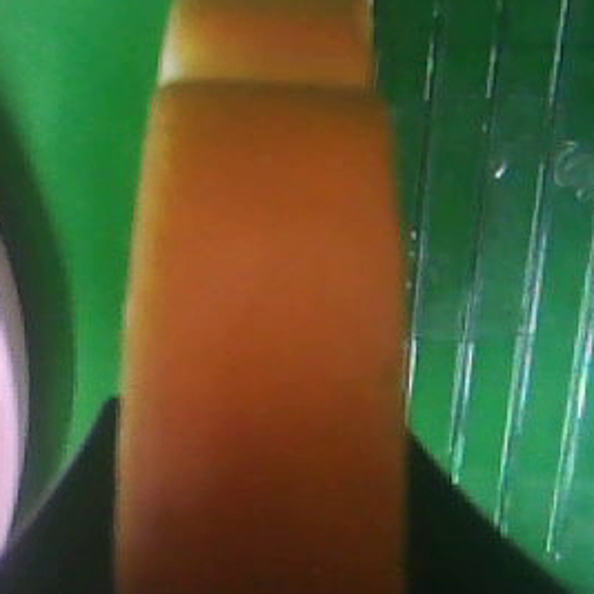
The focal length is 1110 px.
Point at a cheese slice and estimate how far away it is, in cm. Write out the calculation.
Pixel: (259, 501)
Edge pixels: (120, 415), (404, 420)
Size in the image = √((404 - 120)² + (420 - 415)²) = 284 px
Real size ≈ 1.8 cm
Depth = focal length · real size / size in the image = 1110 · 1.8 / 284 = 7.0 cm
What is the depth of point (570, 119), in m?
0.21
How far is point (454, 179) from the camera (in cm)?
22.1
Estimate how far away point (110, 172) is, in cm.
23.2
